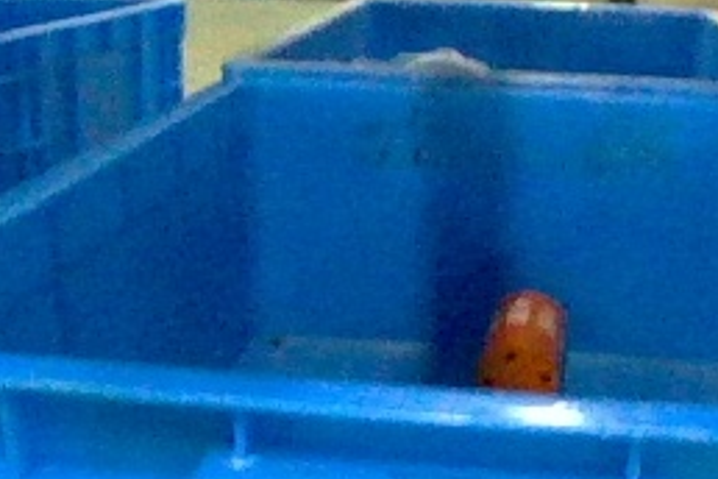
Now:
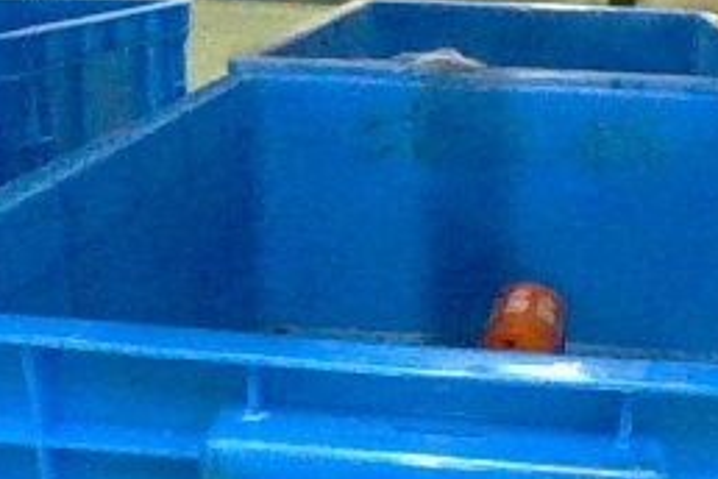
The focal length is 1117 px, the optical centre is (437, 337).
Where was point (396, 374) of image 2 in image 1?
[391, 420]
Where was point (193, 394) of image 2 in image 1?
[178, 438]
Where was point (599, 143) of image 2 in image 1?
[602, 149]
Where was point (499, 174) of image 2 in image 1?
[500, 181]
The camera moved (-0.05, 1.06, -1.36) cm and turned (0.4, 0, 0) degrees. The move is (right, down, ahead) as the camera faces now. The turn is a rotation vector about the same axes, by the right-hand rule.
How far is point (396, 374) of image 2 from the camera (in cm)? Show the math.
Same point in image 1: (391, 420)
Lens distortion: small
Corrected for the turn = (391, 420) rotated by (-0.4, 0, 0) degrees = (391, 428)
Parallax in y = 428 − 374 = 54 px
Pixels from centre = 428 − 337 = 91 px
Depth = (focal length × move down − pixels from centre × move ahead) ÷ parallax = (1117 × 1.06 − 91 × (-1.36)) ÷ 54 = (1184.02 − (-123.76)) ÷ 54 = 1307.78 ÷ 54 = 24.2 cm
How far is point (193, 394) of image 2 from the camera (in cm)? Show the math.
Same point in image 1: (178, 438)
Lens distortion: small
Corrected for the turn = (178, 438) rotated by (-0.4, 0, 0) degrees = (178, 446)
Parallax in y = 446 − 394 = 52 px
Pixels from centre = 446 − 337 = 109 px
Depth = (focal length × move down − pixels from centre × move ahead) ÷ parallax = (1117 × 1.06 − 109 × (-1.36)) ÷ 52 = (1184.02 − (-148.24)) ÷ 52 = 1332.26 ÷ 52 = 25.6 cm
